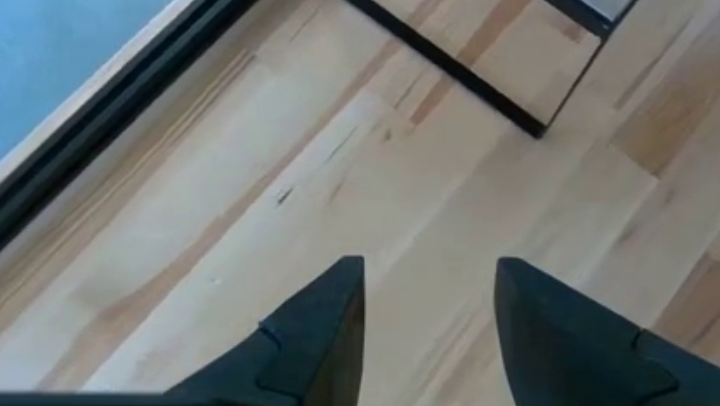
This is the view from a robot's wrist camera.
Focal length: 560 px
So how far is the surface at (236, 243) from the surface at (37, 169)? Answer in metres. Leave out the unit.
0.129
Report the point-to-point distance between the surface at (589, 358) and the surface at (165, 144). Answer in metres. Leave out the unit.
0.330
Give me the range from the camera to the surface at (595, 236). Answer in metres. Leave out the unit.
0.327
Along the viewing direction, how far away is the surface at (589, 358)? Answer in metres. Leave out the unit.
0.068
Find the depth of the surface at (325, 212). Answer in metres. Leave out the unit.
0.340
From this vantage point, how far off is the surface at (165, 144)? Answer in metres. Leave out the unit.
0.357
